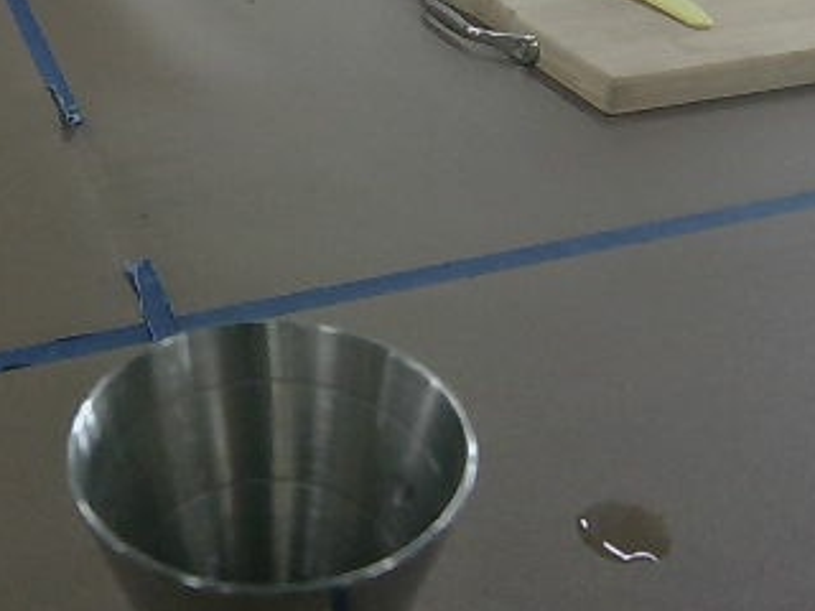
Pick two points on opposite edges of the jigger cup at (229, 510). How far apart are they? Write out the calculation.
Real size ≈ 4.4 cm
Edges: (73, 433), (411, 600)
Size in the image = √((411 - 73)² + (600 - 433)²) = 377 px
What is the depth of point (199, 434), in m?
0.159
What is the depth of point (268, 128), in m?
0.491
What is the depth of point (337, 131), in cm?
48.6
